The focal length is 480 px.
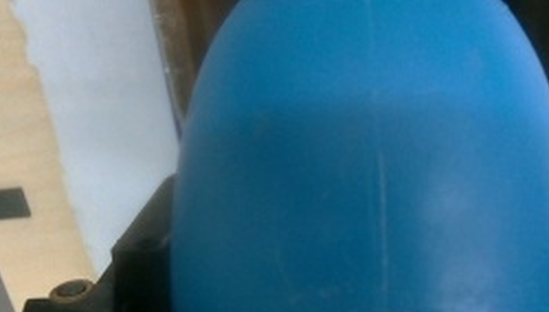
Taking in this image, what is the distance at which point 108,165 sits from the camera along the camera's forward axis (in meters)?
0.299

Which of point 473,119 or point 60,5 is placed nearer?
point 473,119

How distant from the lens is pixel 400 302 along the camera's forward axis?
59mm

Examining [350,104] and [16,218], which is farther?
[16,218]

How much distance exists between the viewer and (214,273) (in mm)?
68

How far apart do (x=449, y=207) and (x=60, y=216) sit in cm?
31.5

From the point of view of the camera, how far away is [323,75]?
2.71 inches

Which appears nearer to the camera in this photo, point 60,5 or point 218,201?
point 218,201

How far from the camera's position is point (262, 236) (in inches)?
2.58

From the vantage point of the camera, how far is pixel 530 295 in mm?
63

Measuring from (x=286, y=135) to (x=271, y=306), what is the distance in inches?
0.93

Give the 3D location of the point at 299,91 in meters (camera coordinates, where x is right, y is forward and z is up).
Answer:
(0.004, 0.069, 0.009)

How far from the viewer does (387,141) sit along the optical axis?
65 millimetres

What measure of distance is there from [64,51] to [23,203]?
0.114m

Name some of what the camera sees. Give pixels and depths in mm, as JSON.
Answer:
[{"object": "rounded blue bottle", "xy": [374, 207], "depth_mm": 63}, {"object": "box", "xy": [172, 20], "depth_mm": 102}]

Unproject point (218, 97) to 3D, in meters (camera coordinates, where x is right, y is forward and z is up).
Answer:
(-0.009, 0.075, 0.009)

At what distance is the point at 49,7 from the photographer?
27.0cm
